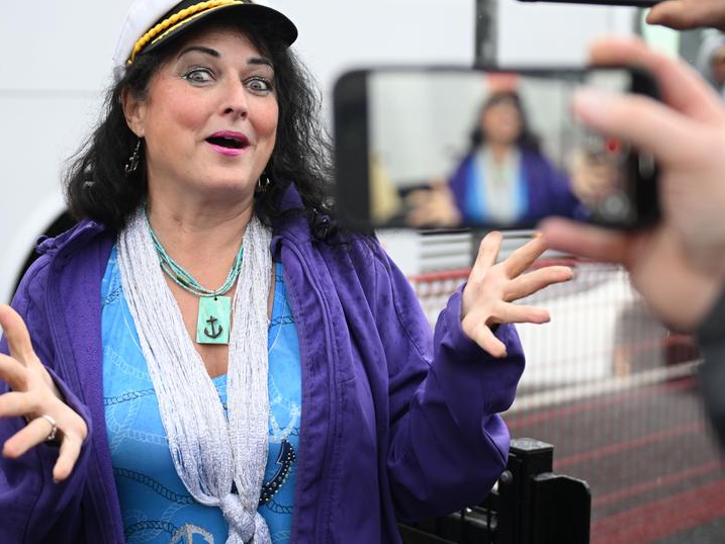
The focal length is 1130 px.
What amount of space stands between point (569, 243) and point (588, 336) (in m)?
3.79

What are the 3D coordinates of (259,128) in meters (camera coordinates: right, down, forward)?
(-0.20, -0.28, 2.20)

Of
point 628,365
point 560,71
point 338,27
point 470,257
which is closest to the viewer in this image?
point 560,71

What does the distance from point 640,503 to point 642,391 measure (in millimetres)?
523

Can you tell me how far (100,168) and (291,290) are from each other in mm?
524

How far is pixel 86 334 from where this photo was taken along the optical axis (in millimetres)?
1990

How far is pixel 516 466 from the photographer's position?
7.30 feet

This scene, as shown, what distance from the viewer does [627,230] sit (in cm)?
87

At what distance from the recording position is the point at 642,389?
5387 millimetres

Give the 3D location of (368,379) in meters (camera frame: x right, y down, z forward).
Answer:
(0.01, 0.19, 2.04)

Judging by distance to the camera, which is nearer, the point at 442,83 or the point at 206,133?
the point at 442,83

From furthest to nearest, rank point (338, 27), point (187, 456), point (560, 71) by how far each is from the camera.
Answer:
1. point (338, 27)
2. point (187, 456)
3. point (560, 71)

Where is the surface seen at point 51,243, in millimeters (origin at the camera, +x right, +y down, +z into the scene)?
(-580, -54, 2110)

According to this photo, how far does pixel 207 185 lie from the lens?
2.16 m

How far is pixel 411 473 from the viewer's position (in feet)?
6.61

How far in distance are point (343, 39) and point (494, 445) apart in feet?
15.9

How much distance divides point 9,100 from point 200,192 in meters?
3.59

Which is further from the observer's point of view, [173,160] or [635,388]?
[635,388]

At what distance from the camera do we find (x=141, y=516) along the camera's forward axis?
1.96m

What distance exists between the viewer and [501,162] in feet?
2.89

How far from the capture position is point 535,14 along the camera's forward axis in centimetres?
742

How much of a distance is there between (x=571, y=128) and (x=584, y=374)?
3983 millimetres

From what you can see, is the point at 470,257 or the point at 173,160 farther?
the point at 470,257
